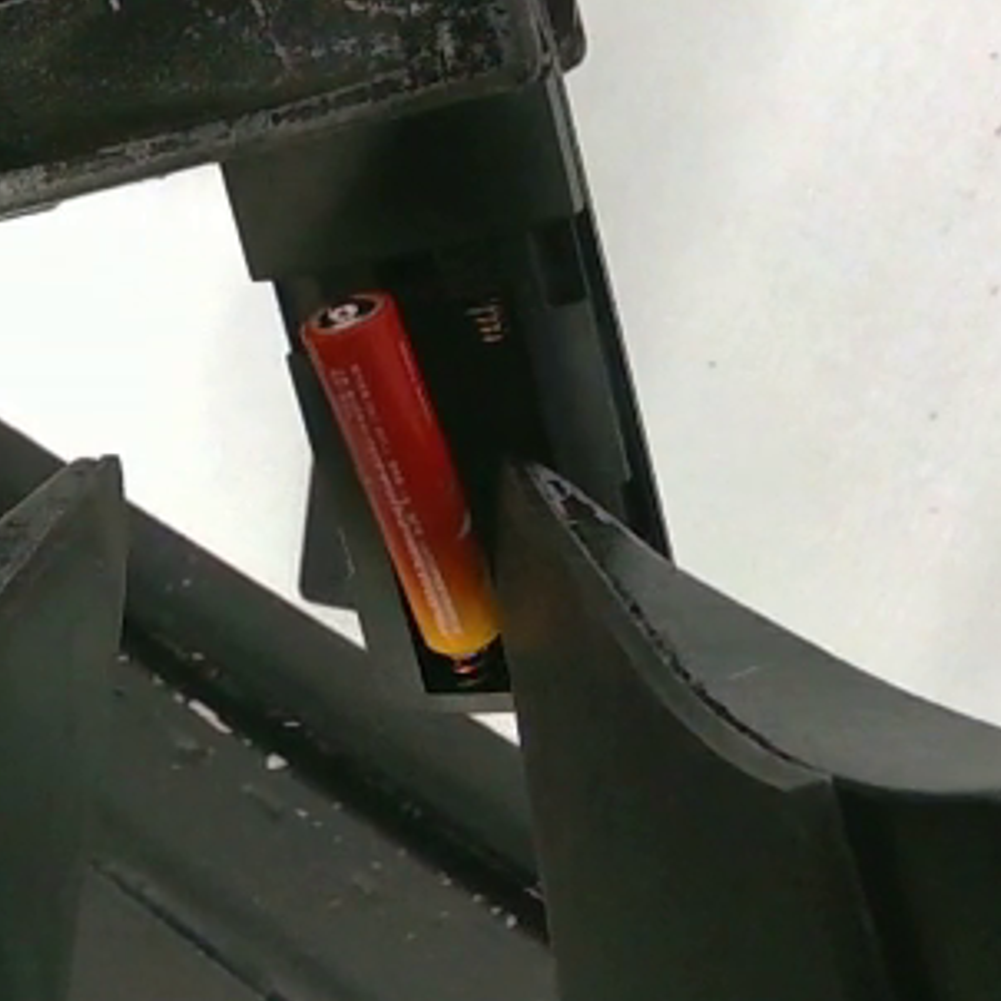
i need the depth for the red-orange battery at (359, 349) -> Looking through the camera, the red-orange battery at (359, 349) is about 135 millimeters away.
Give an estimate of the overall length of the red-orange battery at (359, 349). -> The estimate for the length of the red-orange battery at (359, 349) is 43 millimeters.
